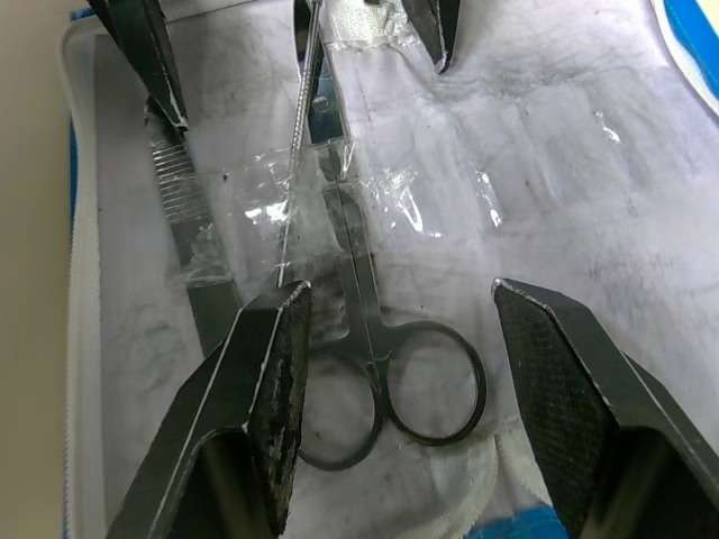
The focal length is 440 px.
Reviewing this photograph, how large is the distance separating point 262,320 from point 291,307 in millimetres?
11

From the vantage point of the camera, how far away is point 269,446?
0.06m

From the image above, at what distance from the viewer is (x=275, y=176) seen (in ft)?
0.38

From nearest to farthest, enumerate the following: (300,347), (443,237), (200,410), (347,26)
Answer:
(200,410), (300,347), (443,237), (347,26)

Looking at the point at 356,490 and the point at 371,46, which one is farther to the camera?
the point at 371,46

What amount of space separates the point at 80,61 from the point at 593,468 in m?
0.16

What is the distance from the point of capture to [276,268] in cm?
10.7

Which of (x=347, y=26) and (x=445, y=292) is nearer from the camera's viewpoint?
(x=445, y=292)

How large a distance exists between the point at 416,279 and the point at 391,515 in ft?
0.17

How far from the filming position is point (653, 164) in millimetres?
114

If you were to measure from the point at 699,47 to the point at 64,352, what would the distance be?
0.19m

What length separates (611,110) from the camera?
11.9 centimetres

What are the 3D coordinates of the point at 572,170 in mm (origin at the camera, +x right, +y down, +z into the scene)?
(56, -25, 113)

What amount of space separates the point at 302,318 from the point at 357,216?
0.03 metres

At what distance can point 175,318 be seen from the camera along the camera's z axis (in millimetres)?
104

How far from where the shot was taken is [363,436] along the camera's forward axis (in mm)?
96

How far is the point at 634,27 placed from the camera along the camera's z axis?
0.13 m

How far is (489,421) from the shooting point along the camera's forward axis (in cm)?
9.7

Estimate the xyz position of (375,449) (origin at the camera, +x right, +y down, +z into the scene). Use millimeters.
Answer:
(4, 40, 96)

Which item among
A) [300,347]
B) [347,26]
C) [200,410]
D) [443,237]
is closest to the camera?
[200,410]

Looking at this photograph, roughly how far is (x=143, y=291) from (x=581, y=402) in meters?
0.10

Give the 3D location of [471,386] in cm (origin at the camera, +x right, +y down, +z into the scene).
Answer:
(2.6, 2.7, 9.9)

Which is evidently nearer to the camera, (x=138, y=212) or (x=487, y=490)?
(x=487, y=490)
